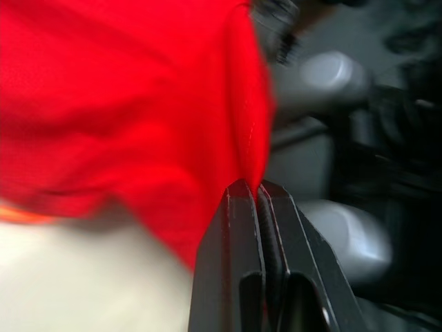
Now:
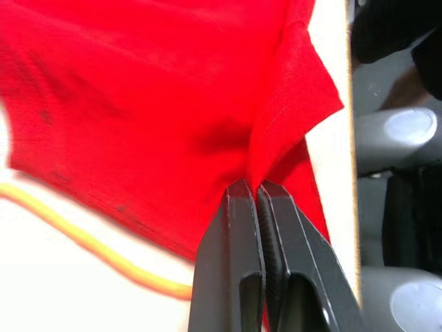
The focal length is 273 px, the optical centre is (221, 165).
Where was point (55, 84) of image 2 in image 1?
out of view
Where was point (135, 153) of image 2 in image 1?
out of view
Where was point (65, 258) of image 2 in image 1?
out of view
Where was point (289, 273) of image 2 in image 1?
on the gripper
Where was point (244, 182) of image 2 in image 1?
on the gripper
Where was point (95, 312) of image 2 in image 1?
out of view
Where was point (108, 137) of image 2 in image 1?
out of view
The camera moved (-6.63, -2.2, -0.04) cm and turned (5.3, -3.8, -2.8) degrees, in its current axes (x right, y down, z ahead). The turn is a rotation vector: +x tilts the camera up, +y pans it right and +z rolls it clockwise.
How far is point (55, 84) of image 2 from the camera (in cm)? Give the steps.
Same point in image 1: out of view, so can't triangulate
Depth ≈ 12.7 cm
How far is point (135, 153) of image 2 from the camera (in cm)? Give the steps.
Same point in image 1: out of view, so can't triangulate
Depth ≈ 11.7 cm
